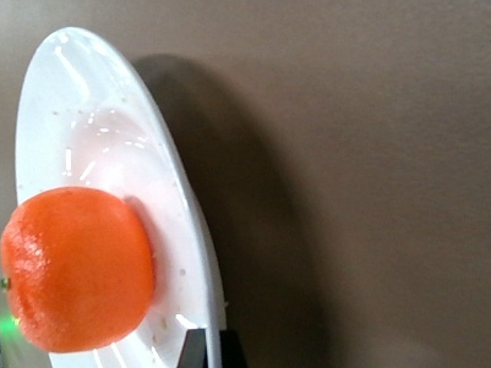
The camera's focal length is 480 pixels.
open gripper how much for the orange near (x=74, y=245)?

Maybe 2 inches.

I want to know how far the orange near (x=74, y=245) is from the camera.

Looks like 7 inches.

